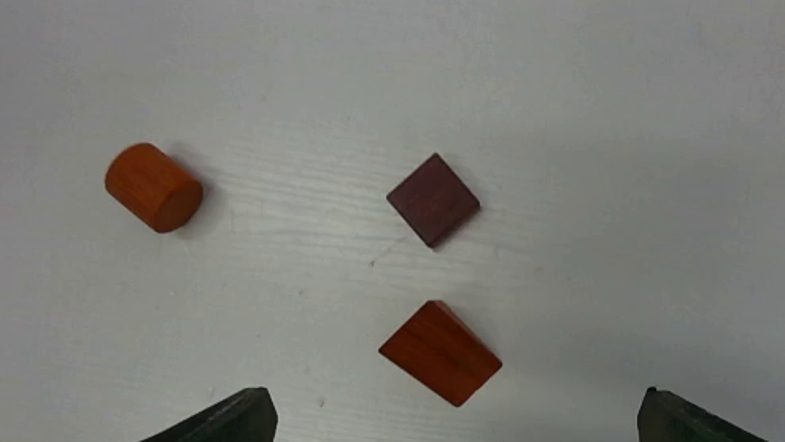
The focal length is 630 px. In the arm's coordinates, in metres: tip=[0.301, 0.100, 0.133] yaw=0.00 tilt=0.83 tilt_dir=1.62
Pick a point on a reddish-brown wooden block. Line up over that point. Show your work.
Reddish-brown wooden block: pixel (434, 345)
Spot straight below the gripper: (473, 357)
Offset right in the picture: about -0.016 m
Offset up in the picture: about 0.006 m
Picture right, in the arm's axes = (cos(yaw), sin(yaw)) = (cos(0.00), sin(0.00)) = (1.000, 0.000)
Picture up, in the arm's axes = (-sin(yaw), cos(yaw)) = (0.000, 1.000)
Move = offset right * picture right + offset up * picture up = -0.016 * (1.000, 0.000) + 0.006 * (0.000, 1.000) = (-0.016, 0.006) m
Target = tip + move = (0.301, 0.100) + (-0.016, 0.006) = (0.285, 0.106) m
Distance to move = sqrt((-0.016)^2 + 0.006^2) = 0.017 m
Already lined up (within 0.02 m)? 0.017 < 0.02, so yes
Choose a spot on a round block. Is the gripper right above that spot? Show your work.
Round block: pixel (145, 178)
Spot straight below the gripper: (473, 357)
Offset right in the picture: about -0.138 m
Offset up in the picture: about 0.077 m
Picture right, in the arm's axes = (cos(yaw), sin(yaw)) = (cos(0.00), sin(0.00)) = (1.000, 0.000)
Picture up, in the arm's axes = (-sin(yaw), cos(yaw)) = (0.000, 1.000)
Move = offset right * picture right + offset up * picture up = -0.138 * (1.000, 0.000) + 0.077 * (0.000, 1.000) = (-0.138, 0.077) m
Target = tip + move = (0.301, 0.100) + (-0.138, 0.077) = (0.163, 0.177) m
Distance to move = sqrt((-0.138)^2 + 0.077^2) = 0.158 m
Lined up (within 0.02 m)? 0.158 >= 0.02, so no
